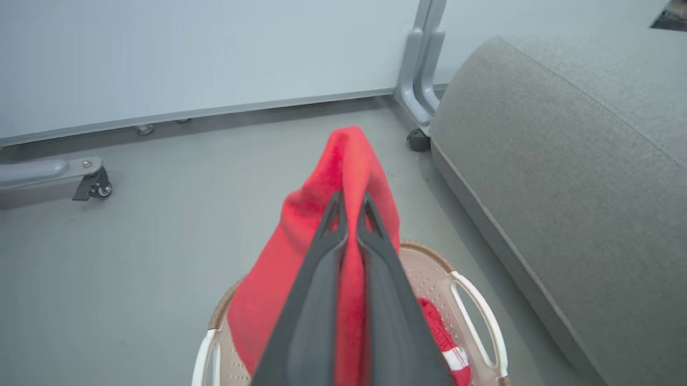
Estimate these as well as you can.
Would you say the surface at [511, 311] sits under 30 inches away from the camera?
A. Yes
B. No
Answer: A
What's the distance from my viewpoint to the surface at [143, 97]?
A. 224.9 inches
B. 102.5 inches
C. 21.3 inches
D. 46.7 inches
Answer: C
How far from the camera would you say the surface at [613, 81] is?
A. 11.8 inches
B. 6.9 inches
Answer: A
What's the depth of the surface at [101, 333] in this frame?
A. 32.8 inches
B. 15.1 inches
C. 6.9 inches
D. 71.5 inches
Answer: B
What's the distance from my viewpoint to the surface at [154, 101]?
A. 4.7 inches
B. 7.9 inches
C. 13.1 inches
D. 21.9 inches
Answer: D
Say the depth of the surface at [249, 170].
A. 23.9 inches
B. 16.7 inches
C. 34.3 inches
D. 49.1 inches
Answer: A
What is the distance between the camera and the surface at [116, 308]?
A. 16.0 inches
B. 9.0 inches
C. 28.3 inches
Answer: A
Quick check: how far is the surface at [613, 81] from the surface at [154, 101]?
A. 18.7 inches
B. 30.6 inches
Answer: B
